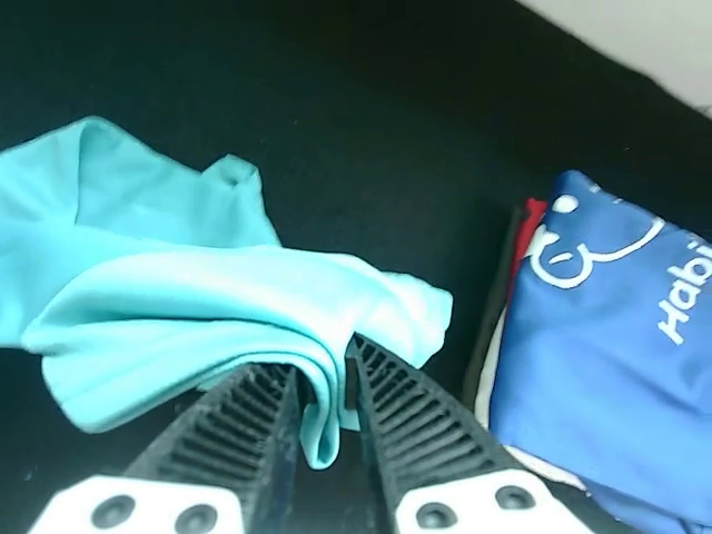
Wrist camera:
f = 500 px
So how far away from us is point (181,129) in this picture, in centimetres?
Looks like 30.7 cm.
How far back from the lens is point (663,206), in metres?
Depth: 0.356 m.
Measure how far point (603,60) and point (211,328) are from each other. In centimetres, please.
About 36.3 cm, straight-line.
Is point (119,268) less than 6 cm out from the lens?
No.
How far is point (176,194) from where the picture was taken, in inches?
Roughly 11.4 in from the viewpoint.
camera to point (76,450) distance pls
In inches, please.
Around 10.7 in.
